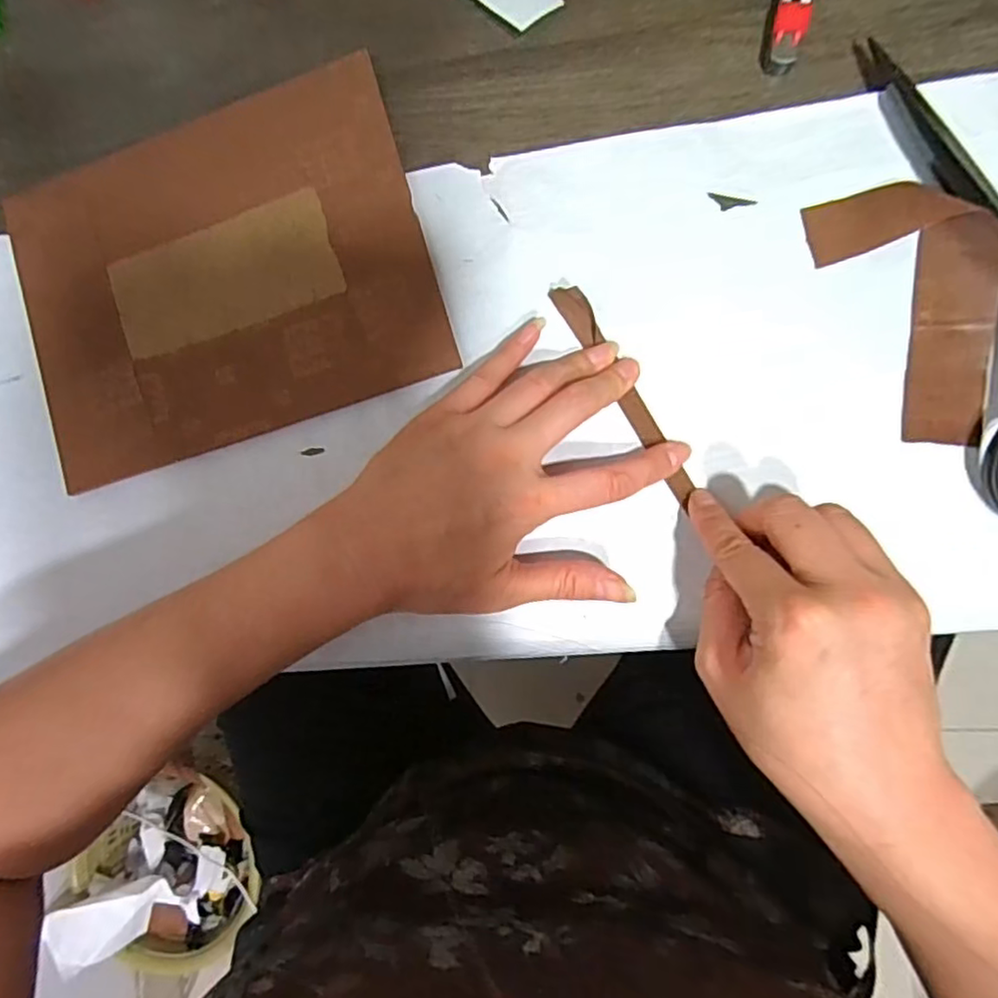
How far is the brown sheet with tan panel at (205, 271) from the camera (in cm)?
35.8
